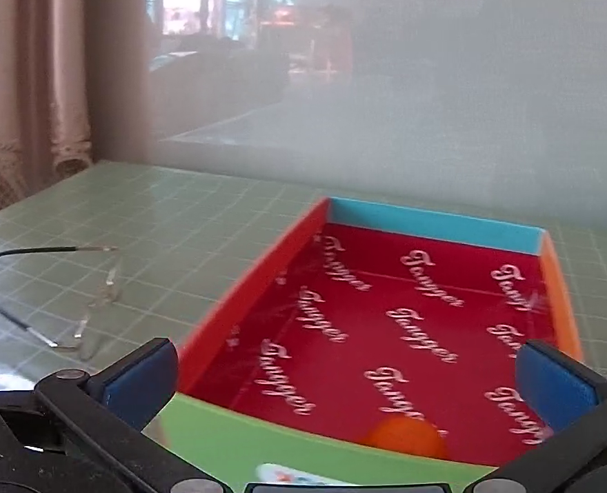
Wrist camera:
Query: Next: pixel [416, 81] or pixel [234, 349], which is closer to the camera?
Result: Pixel [234, 349]
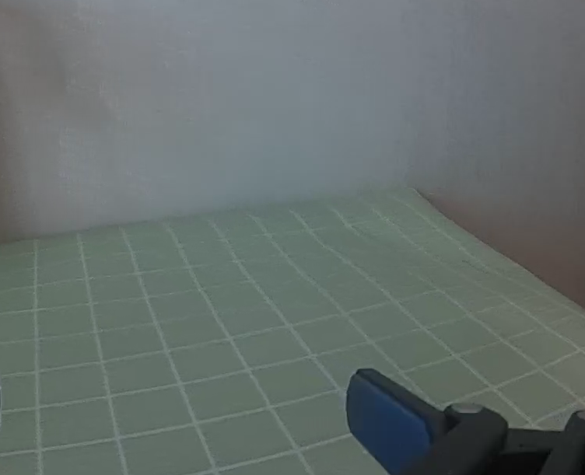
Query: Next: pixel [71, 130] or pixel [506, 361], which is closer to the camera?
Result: Pixel [506, 361]
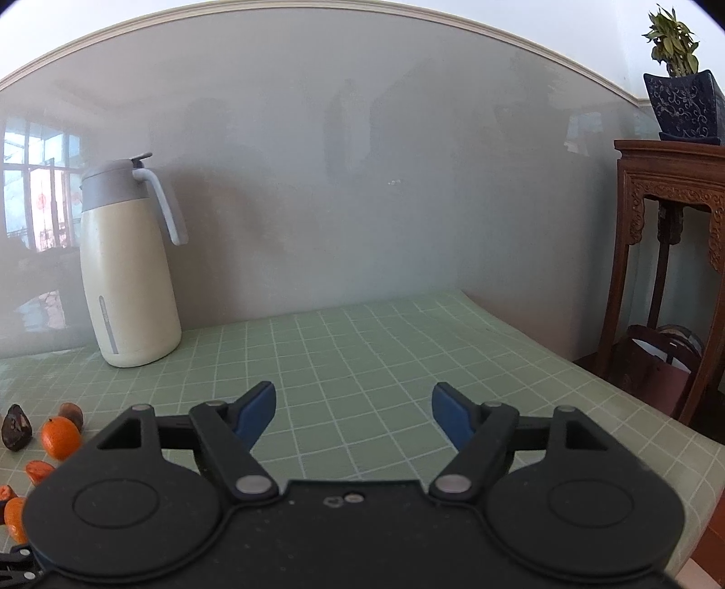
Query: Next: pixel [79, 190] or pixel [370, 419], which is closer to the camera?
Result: Pixel [370, 419]
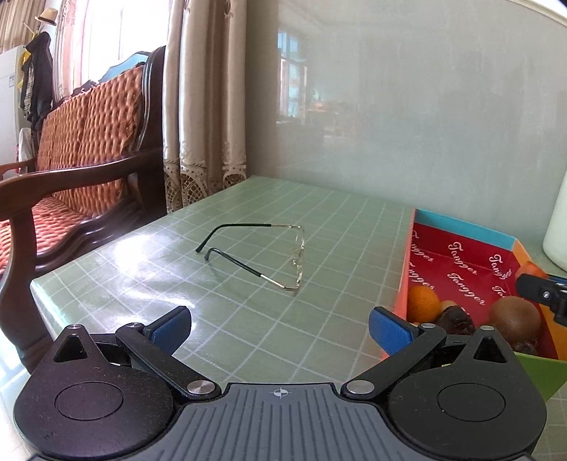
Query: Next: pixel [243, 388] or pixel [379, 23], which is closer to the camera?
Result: Pixel [243, 388]
